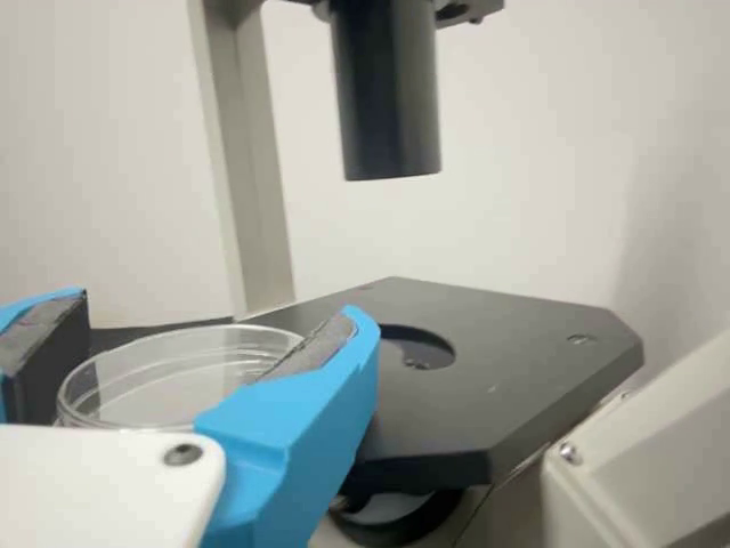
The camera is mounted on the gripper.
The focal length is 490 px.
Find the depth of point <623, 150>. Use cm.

50.0

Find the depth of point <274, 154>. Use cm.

32.1

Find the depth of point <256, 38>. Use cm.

30.1

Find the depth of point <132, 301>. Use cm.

90.1

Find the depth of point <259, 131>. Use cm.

31.3

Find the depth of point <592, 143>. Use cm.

51.2

